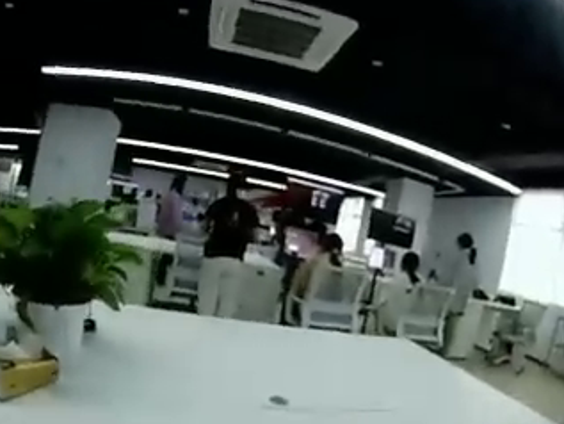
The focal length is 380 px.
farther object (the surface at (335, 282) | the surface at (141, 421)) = the surface at (335, 282)
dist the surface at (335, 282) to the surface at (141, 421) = 8.8 feet
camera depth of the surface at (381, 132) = 15.5 feet
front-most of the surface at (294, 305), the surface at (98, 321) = the surface at (98, 321)
